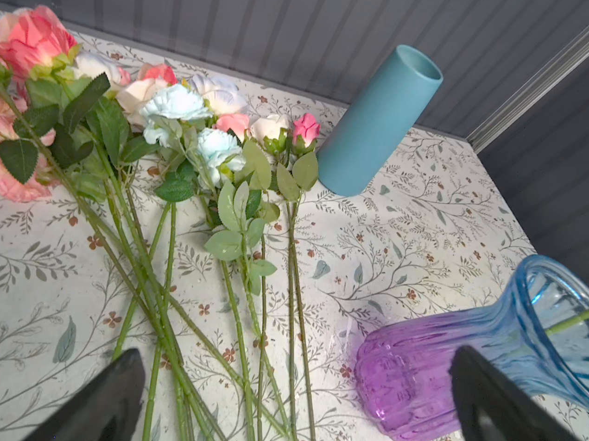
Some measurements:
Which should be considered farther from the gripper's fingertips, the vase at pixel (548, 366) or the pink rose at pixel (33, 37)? the pink rose
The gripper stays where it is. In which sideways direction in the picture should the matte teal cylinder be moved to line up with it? left
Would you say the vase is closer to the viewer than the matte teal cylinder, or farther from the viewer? closer
